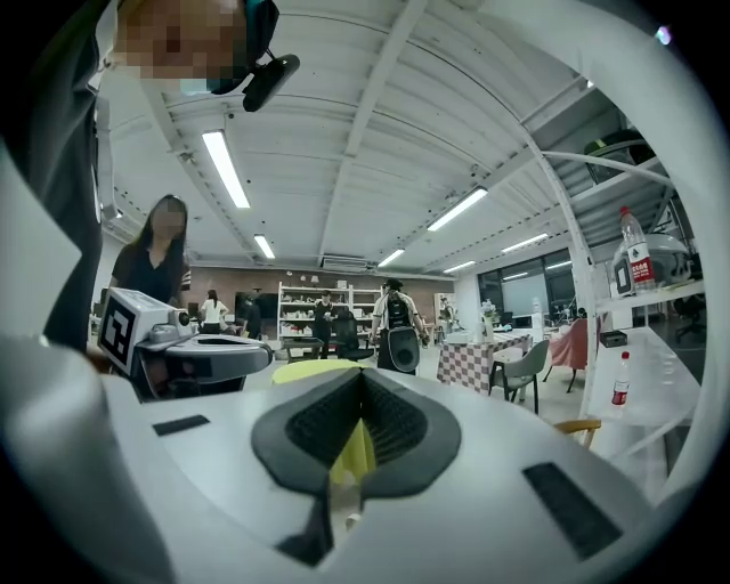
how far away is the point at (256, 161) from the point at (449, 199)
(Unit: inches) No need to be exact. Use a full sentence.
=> The real-world distance between the point at (449, 199) and the point at (256, 161) is approximately 102in.
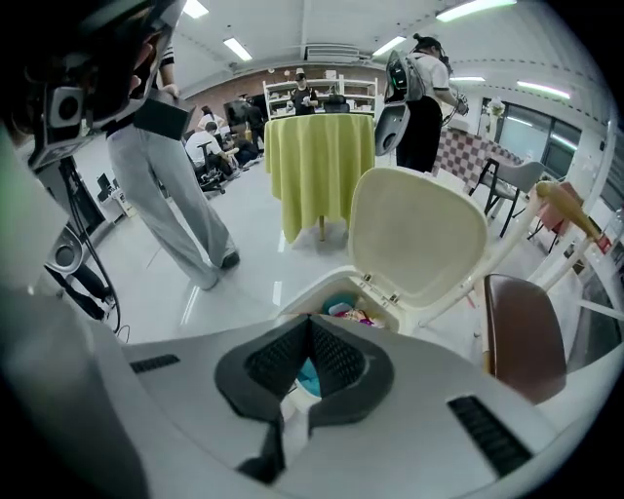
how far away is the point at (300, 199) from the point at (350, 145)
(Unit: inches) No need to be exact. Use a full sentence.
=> The real-world distance between the point at (350, 145) and the point at (300, 199) is approximately 15in.
